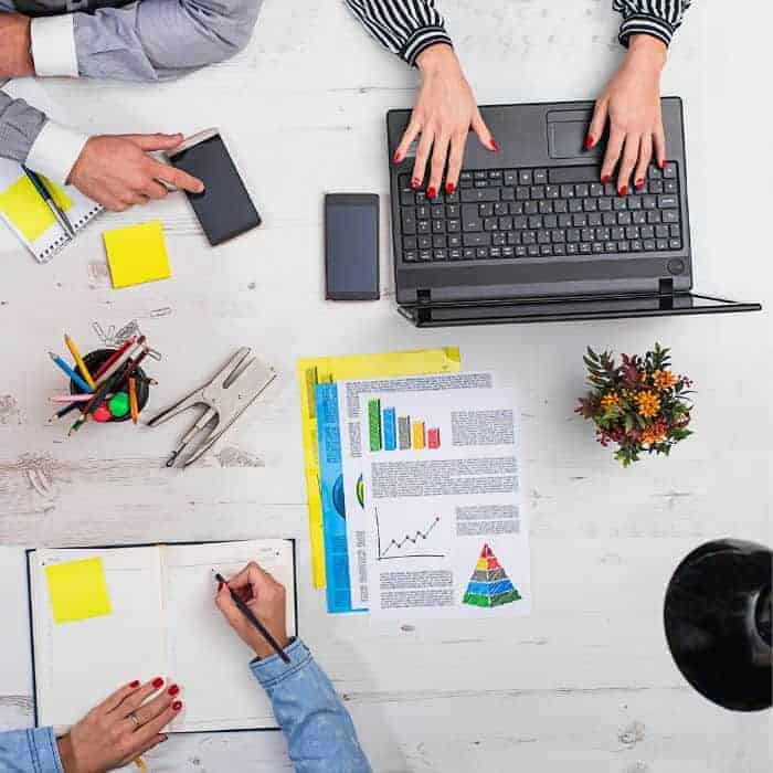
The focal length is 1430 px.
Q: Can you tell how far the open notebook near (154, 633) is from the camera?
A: I'd say 72.0 inches.
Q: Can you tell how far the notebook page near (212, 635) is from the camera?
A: I'd say 72.0 inches.
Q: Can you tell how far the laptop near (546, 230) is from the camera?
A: I'd say 69.9 inches.
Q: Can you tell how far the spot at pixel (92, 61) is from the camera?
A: I'd say 70.0 inches.
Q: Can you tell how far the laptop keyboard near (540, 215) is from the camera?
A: I'd say 69.9 inches.
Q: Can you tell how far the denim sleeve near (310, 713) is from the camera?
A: I'd say 69.8 inches.
